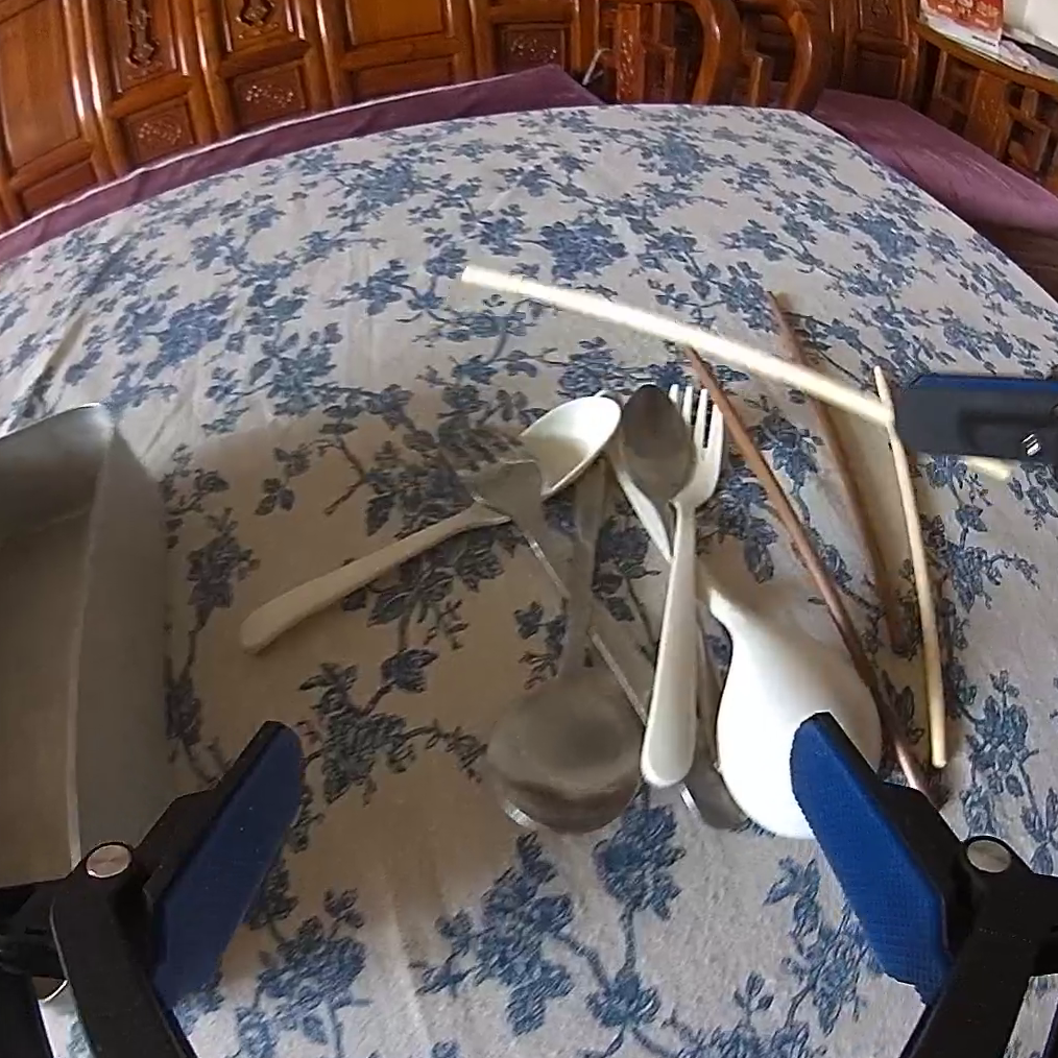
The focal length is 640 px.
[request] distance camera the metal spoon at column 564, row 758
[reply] Approx. 7.0 inches
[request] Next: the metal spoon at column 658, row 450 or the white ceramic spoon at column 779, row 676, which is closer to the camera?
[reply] The white ceramic spoon
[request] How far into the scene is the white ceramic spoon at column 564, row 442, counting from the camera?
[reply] Approx. 9.3 inches
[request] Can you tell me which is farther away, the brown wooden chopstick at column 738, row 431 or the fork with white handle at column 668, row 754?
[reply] The brown wooden chopstick
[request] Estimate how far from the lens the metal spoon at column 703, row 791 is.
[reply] Approx. 6.8 inches
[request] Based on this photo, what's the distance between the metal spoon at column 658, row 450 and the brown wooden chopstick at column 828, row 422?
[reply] Approx. 3.4 inches
